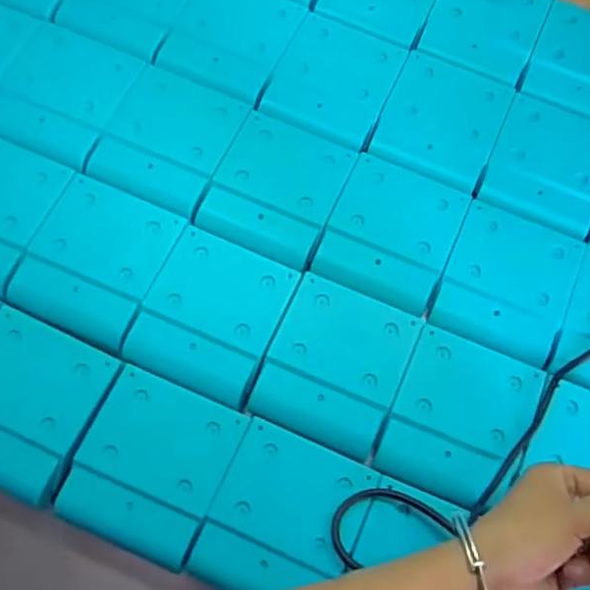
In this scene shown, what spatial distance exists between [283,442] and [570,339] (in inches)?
9.18

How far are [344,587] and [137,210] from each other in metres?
0.330

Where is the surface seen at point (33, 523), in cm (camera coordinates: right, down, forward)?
(-17.9, 15.8, 50.8)

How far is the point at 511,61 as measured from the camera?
56.1cm

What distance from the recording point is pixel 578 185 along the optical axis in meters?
0.529

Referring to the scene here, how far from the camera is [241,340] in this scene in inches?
20.19

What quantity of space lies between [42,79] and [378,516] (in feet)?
1.487

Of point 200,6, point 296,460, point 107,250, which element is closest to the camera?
point 296,460

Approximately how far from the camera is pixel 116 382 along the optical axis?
51.1cm

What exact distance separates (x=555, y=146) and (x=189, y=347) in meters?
0.346

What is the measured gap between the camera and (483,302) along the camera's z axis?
510 millimetres

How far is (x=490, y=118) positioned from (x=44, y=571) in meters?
0.488

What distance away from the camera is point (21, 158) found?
56.9cm

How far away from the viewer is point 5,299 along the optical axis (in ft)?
1.766

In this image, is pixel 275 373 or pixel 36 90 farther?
pixel 36 90

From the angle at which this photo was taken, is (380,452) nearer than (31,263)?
Yes

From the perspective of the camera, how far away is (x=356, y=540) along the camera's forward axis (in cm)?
46.3

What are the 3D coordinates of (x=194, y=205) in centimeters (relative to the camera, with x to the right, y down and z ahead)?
(-7.9, -7.4, 54.7)

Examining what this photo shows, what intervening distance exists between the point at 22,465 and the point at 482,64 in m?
0.487

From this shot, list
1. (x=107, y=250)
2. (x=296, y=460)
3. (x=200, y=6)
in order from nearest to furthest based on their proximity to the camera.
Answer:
(x=296, y=460) → (x=107, y=250) → (x=200, y=6)

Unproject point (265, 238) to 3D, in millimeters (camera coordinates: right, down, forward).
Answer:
(-22, -47, 536)

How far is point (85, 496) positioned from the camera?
1.622 ft

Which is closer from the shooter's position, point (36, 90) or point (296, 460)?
point (296, 460)
